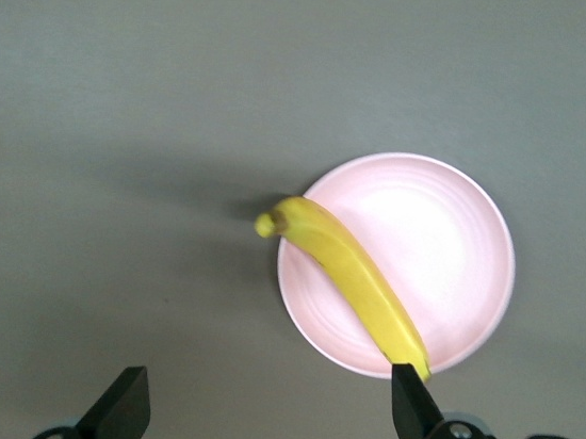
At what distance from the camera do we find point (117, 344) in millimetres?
414

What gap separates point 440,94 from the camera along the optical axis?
34.6cm

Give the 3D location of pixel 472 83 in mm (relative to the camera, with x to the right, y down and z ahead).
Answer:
(150, -114, 341)

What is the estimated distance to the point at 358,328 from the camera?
0.370 m

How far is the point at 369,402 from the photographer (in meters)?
0.393

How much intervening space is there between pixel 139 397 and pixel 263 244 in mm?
247

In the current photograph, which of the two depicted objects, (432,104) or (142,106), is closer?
(432,104)

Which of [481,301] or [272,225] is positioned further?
[481,301]

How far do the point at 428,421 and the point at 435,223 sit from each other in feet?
0.851

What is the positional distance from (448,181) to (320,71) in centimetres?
14.3

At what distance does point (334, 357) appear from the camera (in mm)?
367

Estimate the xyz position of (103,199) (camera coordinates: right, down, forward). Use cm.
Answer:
(-18.0, -1.9, 39.3)

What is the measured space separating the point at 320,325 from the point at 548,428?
0.773ft

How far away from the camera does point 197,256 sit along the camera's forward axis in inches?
15.39

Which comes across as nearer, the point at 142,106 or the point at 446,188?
the point at 446,188

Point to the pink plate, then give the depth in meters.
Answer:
[443, 231], 0.352 meters

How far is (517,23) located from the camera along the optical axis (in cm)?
33.1

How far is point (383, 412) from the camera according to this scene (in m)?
0.393
